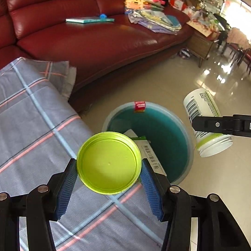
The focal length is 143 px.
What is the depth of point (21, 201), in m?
0.065
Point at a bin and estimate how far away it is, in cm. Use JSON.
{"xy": [167, 135], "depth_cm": 40.2}
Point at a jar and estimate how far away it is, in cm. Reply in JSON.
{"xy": [203, 104], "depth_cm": 16.0}
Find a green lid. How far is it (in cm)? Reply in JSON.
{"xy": [108, 163], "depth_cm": 12.0}
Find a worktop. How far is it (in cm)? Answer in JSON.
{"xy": [19, 138], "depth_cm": 22.5}
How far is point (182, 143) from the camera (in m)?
0.347
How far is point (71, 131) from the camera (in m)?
0.244
